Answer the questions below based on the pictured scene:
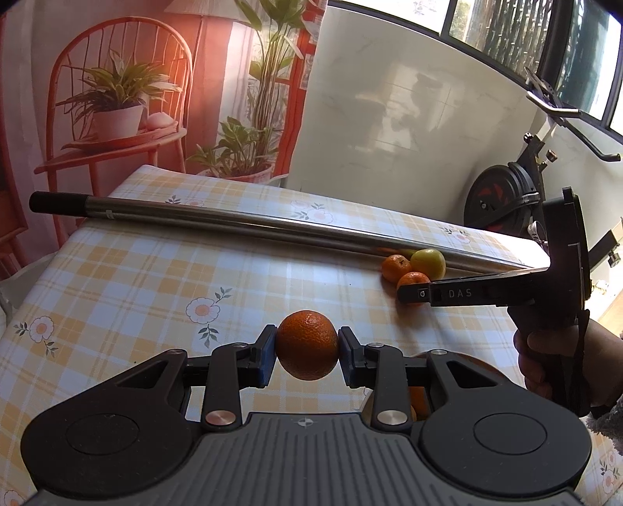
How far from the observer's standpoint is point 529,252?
518 mm

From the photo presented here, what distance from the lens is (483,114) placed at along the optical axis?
117.4 centimetres

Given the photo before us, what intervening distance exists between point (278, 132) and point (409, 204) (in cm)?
88.5

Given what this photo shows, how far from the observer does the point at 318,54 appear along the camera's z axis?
1035 mm

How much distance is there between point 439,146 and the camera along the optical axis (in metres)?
1.320

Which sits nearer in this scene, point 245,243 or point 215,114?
point 245,243

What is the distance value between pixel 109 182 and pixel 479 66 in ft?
5.387

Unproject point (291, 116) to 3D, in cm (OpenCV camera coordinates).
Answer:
(-5.8, -56.0, 100.9)

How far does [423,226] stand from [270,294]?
12.52 inches

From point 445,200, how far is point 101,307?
167.6 centimetres

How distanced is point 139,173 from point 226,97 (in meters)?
0.498

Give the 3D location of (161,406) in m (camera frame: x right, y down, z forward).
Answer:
(-0.036, 0.035, 0.059)

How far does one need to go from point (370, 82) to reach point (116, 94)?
41.69 inches

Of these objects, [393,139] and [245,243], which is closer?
[245,243]

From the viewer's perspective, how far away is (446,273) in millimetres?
371

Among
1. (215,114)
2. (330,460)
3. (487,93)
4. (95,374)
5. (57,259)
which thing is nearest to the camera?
(330,460)

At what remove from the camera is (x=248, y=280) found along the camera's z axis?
11.52 inches

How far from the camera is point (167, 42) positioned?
0.523 m

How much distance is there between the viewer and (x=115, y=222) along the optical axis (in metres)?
0.315

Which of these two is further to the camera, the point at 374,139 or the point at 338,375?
the point at 374,139

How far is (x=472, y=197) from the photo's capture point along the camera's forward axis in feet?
4.361

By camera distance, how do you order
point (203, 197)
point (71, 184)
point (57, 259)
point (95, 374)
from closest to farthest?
point (95, 374) < point (57, 259) < point (203, 197) < point (71, 184)

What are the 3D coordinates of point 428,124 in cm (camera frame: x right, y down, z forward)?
(61.1, -69.7, 125.0)
